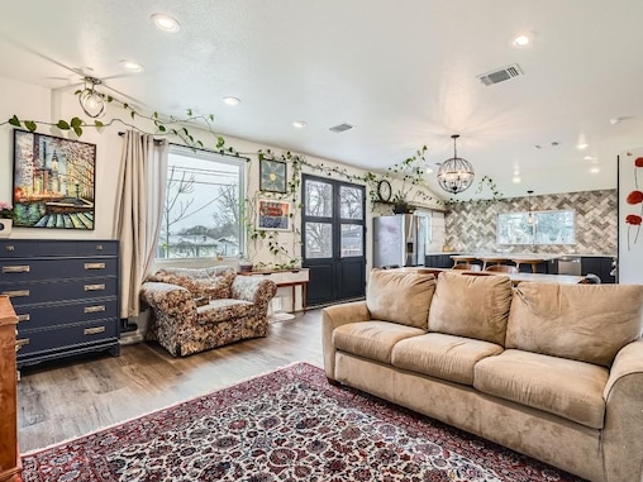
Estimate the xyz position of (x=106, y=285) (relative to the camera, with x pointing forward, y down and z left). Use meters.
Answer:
(3.47, 0.43, 2.05)

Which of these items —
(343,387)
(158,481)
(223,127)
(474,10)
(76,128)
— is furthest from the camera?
(223,127)

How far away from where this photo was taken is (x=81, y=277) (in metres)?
3.32

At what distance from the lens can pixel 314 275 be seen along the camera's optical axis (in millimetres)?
6145

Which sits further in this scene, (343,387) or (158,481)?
(343,387)

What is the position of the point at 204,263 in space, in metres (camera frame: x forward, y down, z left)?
(4.76, 0.31, 1.55)

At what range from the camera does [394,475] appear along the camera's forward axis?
65.7 inches

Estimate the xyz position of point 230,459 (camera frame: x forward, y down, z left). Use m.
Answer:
(1.84, 1.14, 0.46)

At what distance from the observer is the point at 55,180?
353 centimetres

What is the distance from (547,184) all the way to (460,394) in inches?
276

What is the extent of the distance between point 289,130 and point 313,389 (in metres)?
3.33

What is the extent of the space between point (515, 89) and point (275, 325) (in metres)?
3.90

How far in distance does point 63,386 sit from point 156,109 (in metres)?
2.87

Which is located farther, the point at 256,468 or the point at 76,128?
the point at 76,128

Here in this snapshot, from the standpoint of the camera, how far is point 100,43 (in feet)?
8.88

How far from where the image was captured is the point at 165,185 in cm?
423

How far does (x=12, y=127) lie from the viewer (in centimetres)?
335

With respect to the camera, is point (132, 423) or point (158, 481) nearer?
point (158, 481)

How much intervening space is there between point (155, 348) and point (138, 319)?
19.8 inches

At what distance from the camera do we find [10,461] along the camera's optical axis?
1.59 m

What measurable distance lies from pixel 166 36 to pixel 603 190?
8.12m

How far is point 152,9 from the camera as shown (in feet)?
7.55

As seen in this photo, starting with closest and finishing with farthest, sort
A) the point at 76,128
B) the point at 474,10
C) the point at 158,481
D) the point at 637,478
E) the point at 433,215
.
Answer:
1. the point at 637,478
2. the point at 158,481
3. the point at 474,10
4. the point at 76,128
5. the point at 433,215
